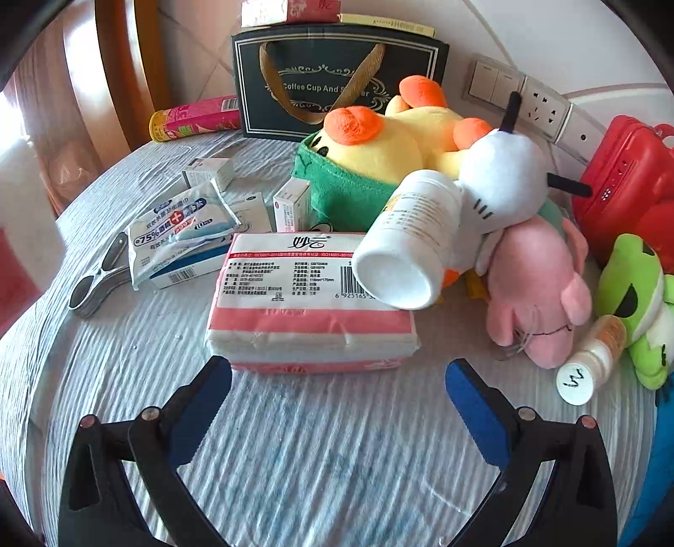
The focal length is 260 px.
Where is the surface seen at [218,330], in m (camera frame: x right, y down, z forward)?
(-0.064, 0.024, 0.130)

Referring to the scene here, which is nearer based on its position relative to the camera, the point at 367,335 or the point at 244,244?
the point at 367,335

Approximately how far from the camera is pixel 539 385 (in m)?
0.161

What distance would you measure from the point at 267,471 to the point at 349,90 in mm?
365

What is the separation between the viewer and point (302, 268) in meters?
0.151

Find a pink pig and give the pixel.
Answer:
[538,286]

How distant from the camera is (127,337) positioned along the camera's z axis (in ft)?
0.566

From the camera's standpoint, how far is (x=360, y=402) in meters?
0.160

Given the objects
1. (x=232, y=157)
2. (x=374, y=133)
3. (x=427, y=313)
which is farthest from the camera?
(x=232, y=157)

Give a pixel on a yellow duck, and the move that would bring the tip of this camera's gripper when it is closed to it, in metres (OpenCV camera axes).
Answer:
(391,139), offset (0.039, -0.144, 0.036)

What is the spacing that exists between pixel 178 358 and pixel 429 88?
0.316 metres

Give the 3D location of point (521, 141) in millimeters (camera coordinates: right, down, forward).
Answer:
(113, -89, 110)

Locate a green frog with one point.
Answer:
(636,303)

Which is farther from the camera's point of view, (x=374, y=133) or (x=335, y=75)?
(x=335, y=75)

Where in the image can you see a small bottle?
(590,362)

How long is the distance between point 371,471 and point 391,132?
9.34 inches

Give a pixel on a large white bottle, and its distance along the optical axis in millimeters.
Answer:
(406, 242), 106 millimeters

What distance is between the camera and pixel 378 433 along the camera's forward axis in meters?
0.149

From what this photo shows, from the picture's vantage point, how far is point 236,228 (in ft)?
0.662

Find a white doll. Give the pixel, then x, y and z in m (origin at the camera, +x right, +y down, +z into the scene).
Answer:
(501, 176), at (0.099, -0.065, 0.121)

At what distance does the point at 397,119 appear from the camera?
0.586 feet

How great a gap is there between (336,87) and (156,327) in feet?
1.061

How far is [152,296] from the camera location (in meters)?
0.196
